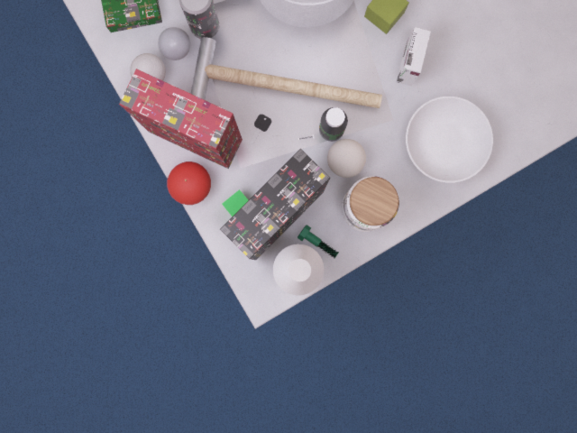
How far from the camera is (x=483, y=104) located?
124.1 centimetres

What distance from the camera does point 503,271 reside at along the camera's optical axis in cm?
192.2

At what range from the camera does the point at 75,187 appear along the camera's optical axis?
6.355ft

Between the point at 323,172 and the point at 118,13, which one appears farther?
the point at 118,13

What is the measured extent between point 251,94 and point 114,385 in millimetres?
1030

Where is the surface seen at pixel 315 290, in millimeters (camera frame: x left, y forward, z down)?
(-47, 1218, 130)

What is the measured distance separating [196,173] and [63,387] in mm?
1017

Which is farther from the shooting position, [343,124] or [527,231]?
[527,231]

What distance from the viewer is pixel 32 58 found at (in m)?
1.963

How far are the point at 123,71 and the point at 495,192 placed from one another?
1129 millimetres

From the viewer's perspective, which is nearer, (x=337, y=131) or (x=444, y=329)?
(x=337, y=131)

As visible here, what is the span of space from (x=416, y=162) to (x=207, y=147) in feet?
1.226

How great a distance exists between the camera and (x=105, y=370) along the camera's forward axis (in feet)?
6.240

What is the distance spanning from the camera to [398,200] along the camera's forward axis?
1.091 m

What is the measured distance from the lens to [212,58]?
123.0 centimetres

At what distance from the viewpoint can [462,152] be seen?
4.038ft

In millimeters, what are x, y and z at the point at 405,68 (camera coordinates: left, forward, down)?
(-194, 1155, -246)
